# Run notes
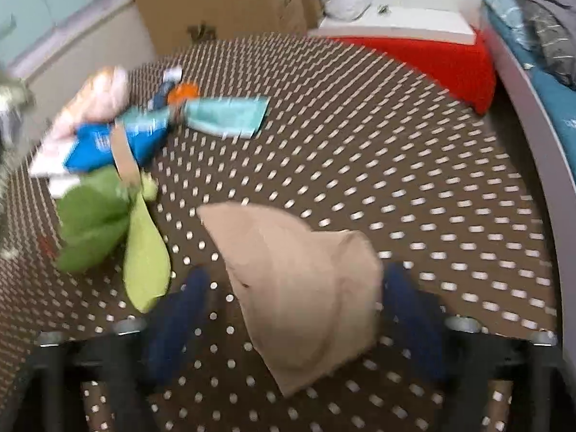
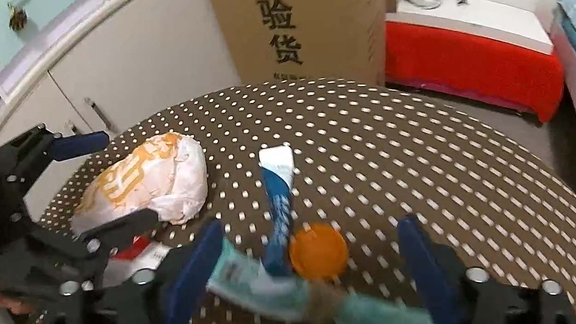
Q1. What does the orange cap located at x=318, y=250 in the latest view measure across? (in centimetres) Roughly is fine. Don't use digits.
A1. three centimetres

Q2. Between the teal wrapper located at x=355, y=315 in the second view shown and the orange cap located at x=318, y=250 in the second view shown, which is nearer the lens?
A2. the teal wrapper

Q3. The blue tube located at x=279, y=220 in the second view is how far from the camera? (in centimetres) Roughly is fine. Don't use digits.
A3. sixteen centimetres

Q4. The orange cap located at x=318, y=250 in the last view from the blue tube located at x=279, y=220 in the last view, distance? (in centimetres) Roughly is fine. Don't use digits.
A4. three centimetres

